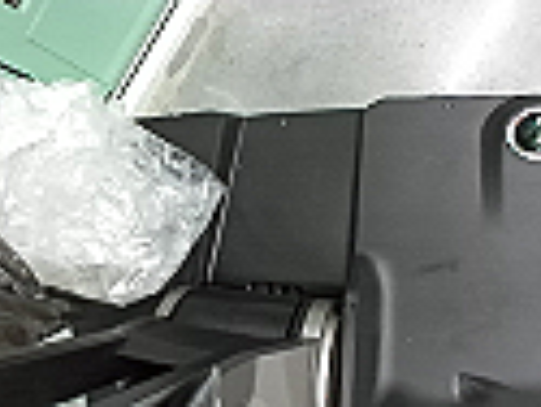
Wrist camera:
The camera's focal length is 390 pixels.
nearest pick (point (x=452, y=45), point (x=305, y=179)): Point (x=305, y=179).
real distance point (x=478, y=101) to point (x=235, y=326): 327 millimetres.
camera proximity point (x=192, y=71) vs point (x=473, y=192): Point (x=473, y=192).
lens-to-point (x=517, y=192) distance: 375 millimetres.
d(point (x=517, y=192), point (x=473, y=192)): 39 millimetres.
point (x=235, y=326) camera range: 365 millimetres.
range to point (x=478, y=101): 388 millimetres.
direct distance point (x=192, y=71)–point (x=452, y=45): 542 millimetres.
